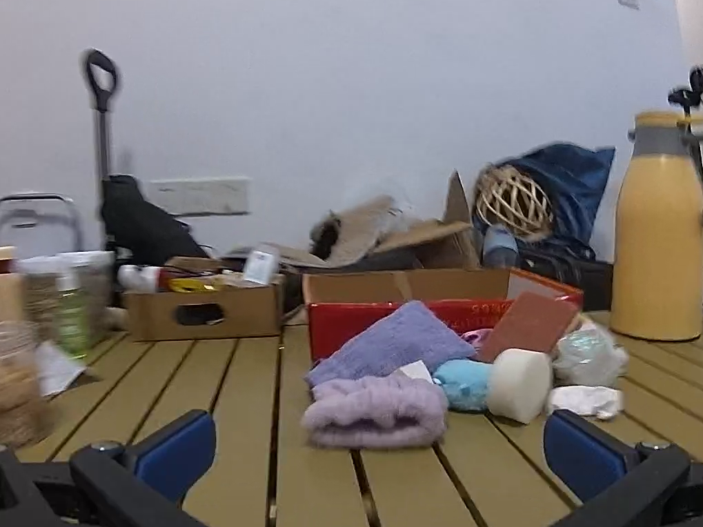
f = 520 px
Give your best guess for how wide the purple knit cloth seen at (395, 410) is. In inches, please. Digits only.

2.1

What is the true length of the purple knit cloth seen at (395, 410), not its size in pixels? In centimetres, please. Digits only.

10.2

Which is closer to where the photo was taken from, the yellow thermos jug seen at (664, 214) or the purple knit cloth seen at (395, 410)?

purple knit cloth

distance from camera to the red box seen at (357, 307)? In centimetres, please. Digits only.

54.9

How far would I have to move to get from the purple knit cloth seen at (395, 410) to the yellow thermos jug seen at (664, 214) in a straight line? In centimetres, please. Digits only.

46.4

